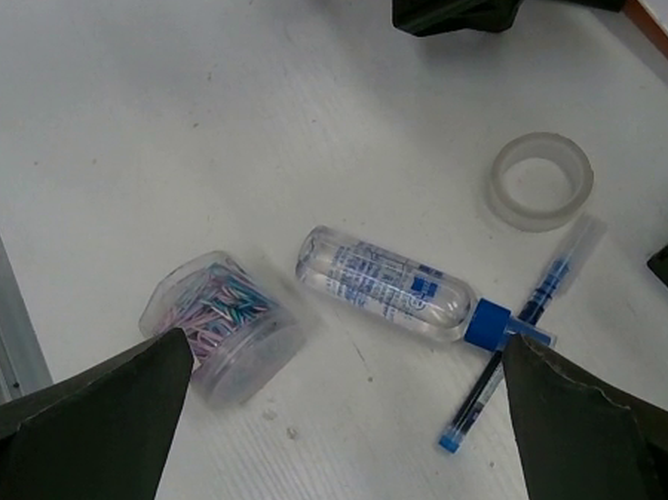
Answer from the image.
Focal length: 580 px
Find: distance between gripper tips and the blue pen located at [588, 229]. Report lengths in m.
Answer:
It measures 0.203 m.
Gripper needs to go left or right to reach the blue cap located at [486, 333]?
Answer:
Easy: right.
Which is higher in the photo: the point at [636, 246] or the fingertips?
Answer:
In the photo, the point at [636, 246] appears higher than the fingertips.
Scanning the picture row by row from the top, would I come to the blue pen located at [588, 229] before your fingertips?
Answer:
Yes.
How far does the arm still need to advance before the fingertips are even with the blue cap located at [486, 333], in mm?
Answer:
73 mm more.
